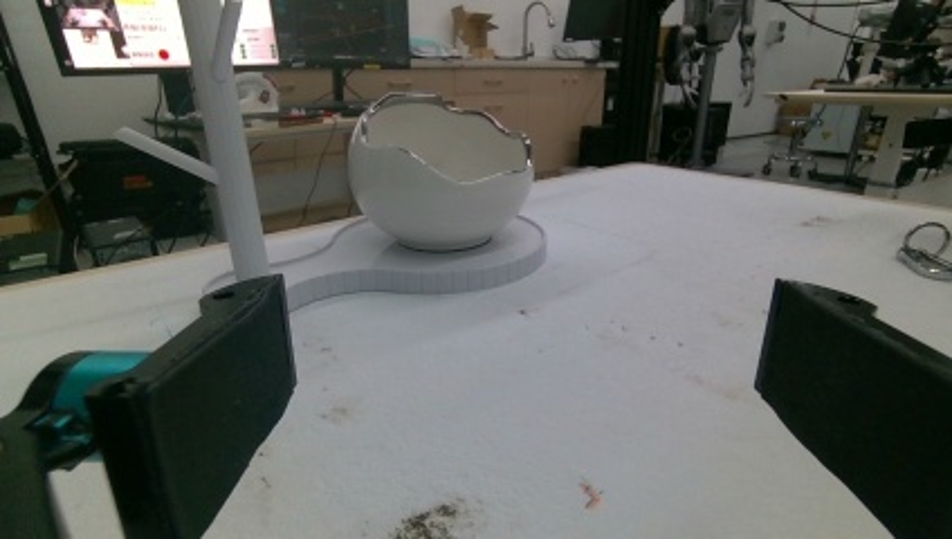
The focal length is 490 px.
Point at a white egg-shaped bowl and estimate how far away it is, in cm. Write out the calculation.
Pixel: (441, 198)
Opposite edges: (350, 145), (519, 206)
Size in pixels = sqrt((519 - 350)**2 + (206 - 145)**2) = 180 px
Actual size ~ 12.2 cm
Depth = focal length * actual size / size in pixels = 490 * 12.2 / 180 = 33.2 cm
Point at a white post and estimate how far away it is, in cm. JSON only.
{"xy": [216, 90], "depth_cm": 25.3}
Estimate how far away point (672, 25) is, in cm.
299.0
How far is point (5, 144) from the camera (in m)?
2.087
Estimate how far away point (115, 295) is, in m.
0.319
